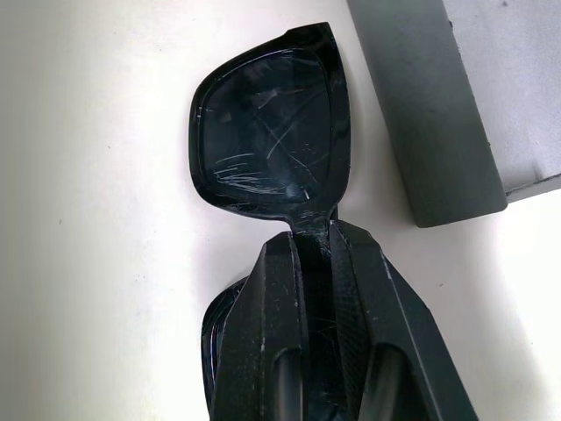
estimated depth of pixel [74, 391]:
0.10m.
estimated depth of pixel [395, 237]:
0.12m.
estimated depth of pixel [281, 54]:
0.11m.
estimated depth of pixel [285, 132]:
0.10m.
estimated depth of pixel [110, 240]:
0.11m.
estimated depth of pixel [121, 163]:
0.12m.
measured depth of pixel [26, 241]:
0.11m.
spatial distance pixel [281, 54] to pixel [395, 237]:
0.07m.
